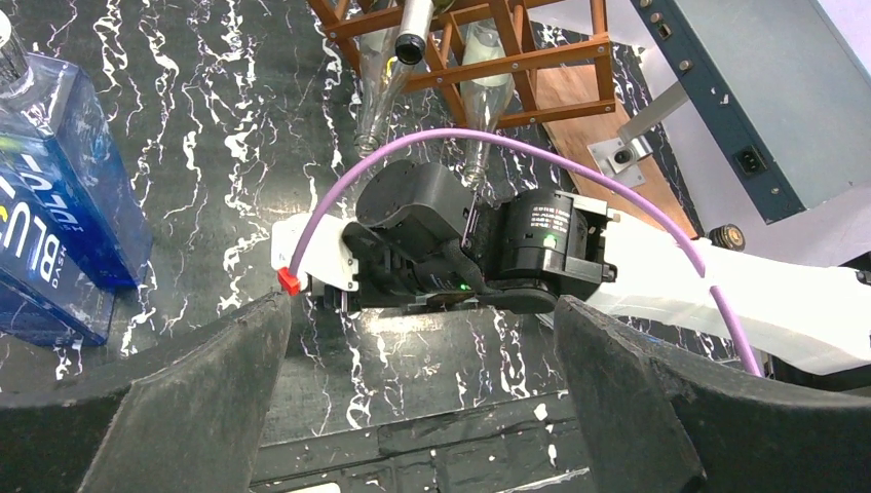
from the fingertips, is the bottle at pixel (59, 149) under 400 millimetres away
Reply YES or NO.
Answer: YES
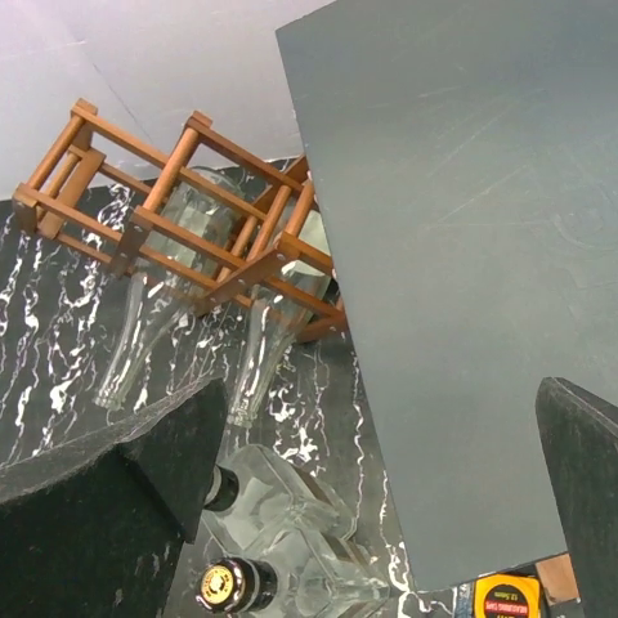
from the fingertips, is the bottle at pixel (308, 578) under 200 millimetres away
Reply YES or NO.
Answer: NO
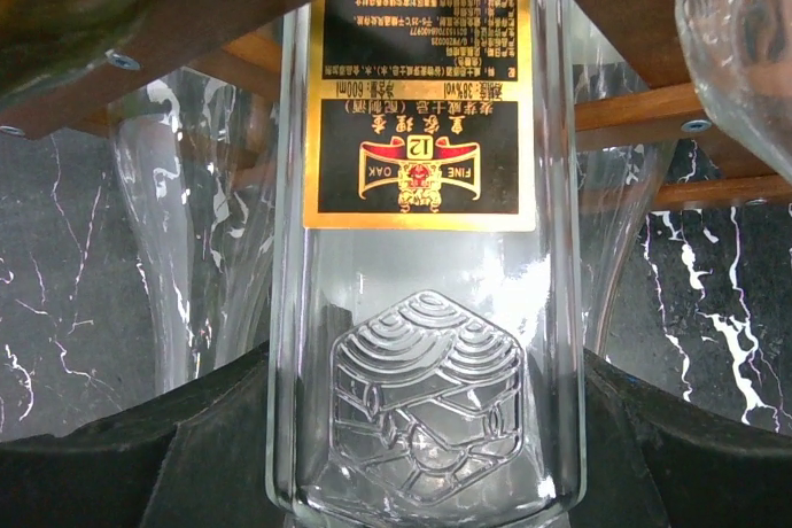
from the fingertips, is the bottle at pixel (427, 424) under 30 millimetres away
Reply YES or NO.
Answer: NO
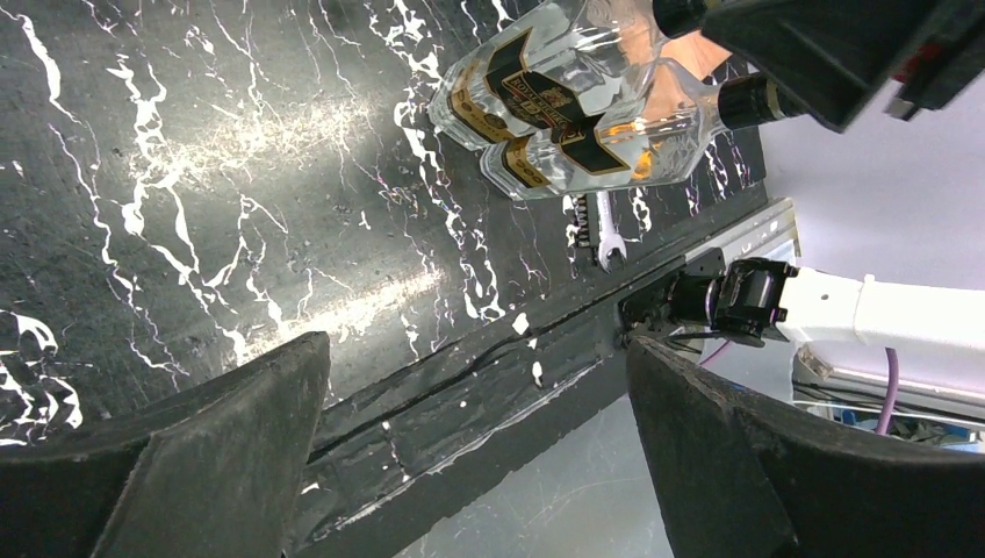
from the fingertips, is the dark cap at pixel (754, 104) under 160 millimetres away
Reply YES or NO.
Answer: NO
